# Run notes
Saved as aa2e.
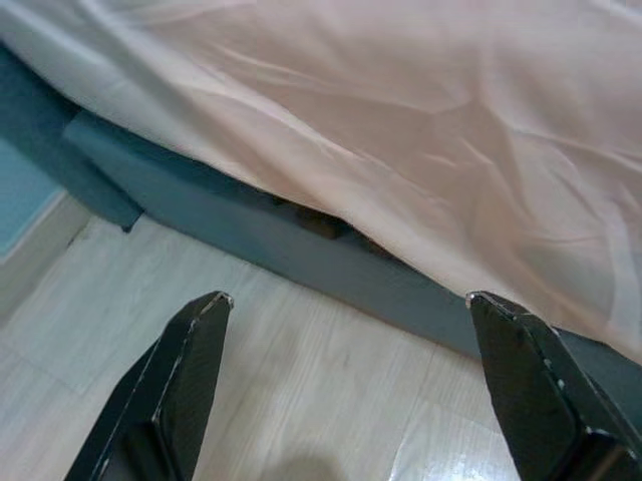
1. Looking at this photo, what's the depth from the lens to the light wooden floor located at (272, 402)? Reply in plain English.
The depth of the light wooden floor located at (272, 402) is 49.4 cm.
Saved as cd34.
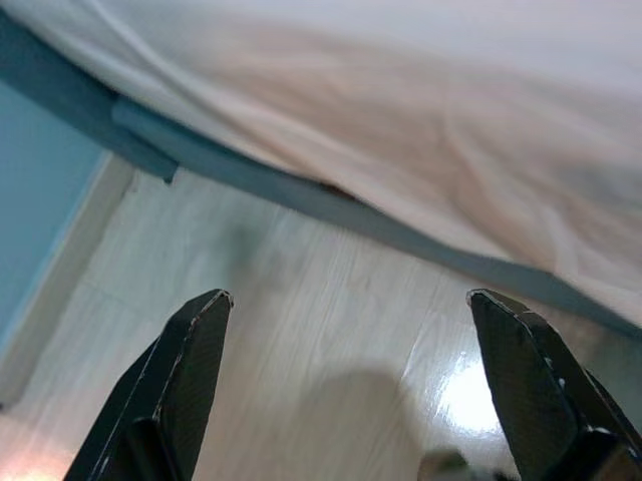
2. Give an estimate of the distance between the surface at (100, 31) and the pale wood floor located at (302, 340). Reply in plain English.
The distance of the surface at (100, 31) from the pale wood floor located at (302, 340) is about 45.0 cm.
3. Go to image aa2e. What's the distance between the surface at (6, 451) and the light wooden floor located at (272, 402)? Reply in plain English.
Going straight from the surface at (6, 451) to the light wooden floor located at (272, 402) covers 34.4 cm.
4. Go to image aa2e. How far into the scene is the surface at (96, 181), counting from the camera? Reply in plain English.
Measured from the camera, the surface at (96, 181) is 53.7 cm away.
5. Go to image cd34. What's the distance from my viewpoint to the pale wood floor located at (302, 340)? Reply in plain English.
The distance between the lens and the pale wood floor located at (302, 340) is 60.3 cm.
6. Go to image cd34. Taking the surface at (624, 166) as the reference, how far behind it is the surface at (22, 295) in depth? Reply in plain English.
The range offset of the surface at (22, 295) beyond the surface at (624, 166) is 45.6 cm.
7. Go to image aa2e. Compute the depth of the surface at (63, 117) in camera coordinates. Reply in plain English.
The surface at (63, 117) is at a depth of 43.1 cm.
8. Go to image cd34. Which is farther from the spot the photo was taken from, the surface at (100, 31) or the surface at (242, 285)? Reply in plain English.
Seen from the camera, of the surface at (100, 31) and the surface at (242, 285) the further one is the surface at (242, 285).
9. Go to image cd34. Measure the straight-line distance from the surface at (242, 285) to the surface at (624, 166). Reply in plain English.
The 3D distance between the surface at (242, 285) and the surface at (624, 166) comes to 54.7 cm.
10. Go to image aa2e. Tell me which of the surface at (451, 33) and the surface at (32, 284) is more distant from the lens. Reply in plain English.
From the camera's viewpoint, the farther of the surface at (451, 33) and the surface at (32, 284) is the surface at (32, 284).
